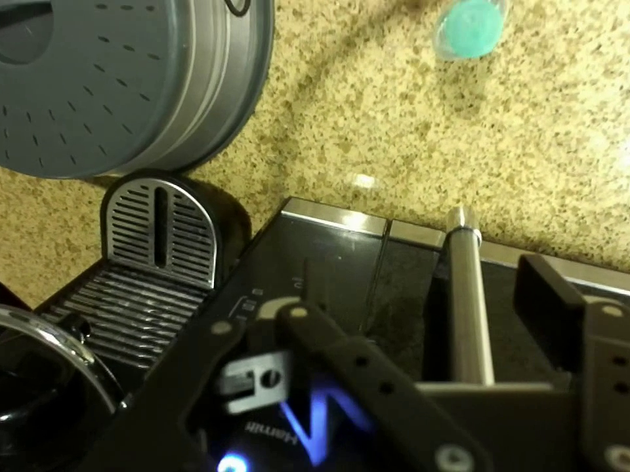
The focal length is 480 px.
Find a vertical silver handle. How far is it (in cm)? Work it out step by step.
Pixel: (468, 310)
Endpoints: (450, 298), (484, 294)
Apparent size = √((484 - 450)² + (298 - 294)²) = 34 px
Physical size ≈ 1.5 cm
Distance from the camera = focal length · physical size / apparent size = 480 · 1.5 / 34 = 21.2 cm
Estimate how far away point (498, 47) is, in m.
0.302
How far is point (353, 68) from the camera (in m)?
0.326
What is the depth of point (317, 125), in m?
0.348
